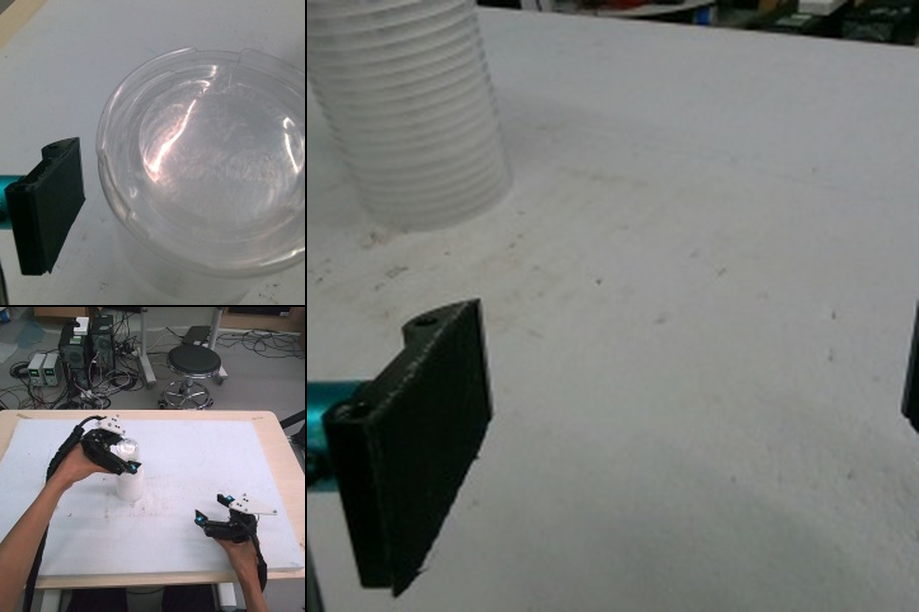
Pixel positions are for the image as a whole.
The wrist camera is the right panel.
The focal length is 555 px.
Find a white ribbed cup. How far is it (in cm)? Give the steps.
Location: (413, 108)
Endpoints: (328, 120), (492, 85)
Apparent size = √((492 − 328)² + (120 − 85)²) = 168 px
True size ≈ 6.6 cm
Distance from the camera = focal length × true size ÷ apparent size = 555 × 6.6 ÷ 168 = 21.8 cm
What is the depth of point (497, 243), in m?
0.225
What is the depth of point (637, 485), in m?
0.137
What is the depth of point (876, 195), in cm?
23.6
